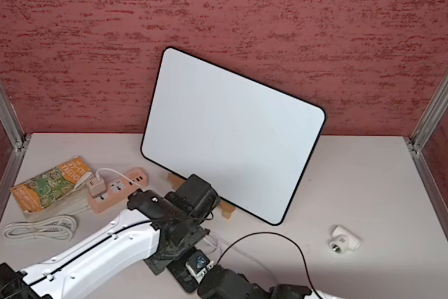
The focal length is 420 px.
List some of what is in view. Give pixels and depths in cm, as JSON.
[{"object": "green orange patterned book", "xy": [63, 189], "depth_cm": 107.6}]
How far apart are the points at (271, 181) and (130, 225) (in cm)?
44.8
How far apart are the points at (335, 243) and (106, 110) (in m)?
0.712
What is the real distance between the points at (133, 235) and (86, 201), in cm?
55.6
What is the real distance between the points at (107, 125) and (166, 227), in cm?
73.0
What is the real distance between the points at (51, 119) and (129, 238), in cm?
79.8
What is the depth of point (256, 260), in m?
0.986
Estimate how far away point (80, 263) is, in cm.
49.7
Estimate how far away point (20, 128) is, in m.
1.239
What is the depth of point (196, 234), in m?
0.774
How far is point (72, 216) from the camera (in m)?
1.027
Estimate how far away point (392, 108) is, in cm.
119.2
